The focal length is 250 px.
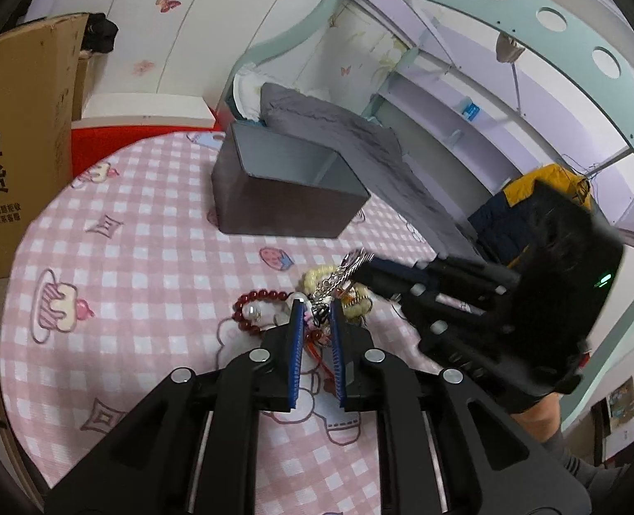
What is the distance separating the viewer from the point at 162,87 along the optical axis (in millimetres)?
888

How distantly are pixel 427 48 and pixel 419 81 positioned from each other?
30.6 cm

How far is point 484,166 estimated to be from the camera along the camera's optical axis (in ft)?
4.14

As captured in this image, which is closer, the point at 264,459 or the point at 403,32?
the point at 264,459

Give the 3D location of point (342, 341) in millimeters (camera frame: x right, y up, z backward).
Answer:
(9, -30, -87)

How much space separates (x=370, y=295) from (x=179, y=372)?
0.22 m

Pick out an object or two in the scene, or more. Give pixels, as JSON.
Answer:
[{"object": "dark red bead bracelet", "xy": [261, 302]}]

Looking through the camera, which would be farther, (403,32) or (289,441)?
(403,32)

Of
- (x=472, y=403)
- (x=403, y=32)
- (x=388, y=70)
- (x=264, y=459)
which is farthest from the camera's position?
(x=388, y=70)

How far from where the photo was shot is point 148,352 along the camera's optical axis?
123mm

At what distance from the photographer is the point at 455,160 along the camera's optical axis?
141.5 centimetres

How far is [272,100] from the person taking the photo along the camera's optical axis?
1.02 m

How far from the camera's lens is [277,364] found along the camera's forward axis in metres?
0.08

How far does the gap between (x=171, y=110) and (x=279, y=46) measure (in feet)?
2.23

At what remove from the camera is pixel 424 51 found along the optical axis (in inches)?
52.10

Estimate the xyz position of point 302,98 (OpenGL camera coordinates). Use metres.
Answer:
(-0.075, 0.814, -1.127)

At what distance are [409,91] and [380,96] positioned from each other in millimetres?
246

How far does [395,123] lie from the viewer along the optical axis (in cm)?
170.5
